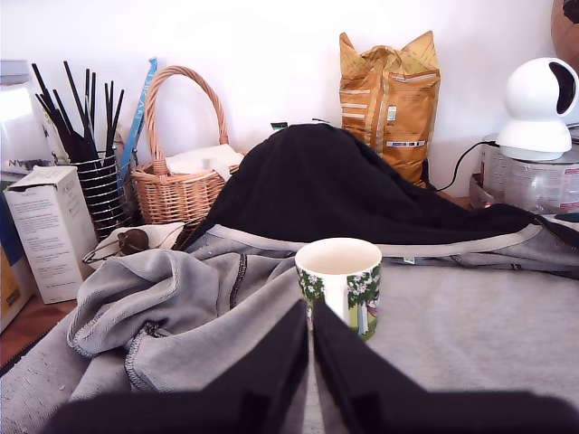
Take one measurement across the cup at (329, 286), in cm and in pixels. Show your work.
Actual size ≈ 7.1 cm
Edges: (300, 283), (378, 291)
Size in the image = √((378 - 300)² + (291 - 283)²) = 78 px
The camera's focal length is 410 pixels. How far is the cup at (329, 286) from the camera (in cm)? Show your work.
Depth = focal length × actual size / size in the image = 410 × 7.1 / 78 = 37.3 cm
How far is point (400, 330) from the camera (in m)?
0.387
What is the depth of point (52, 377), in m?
0.332
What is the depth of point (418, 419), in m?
0.052
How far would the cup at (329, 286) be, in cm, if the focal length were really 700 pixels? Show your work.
Depth = focal length × actual size / size in the image = 700 × 7.1 / 78 = 63.7 cm
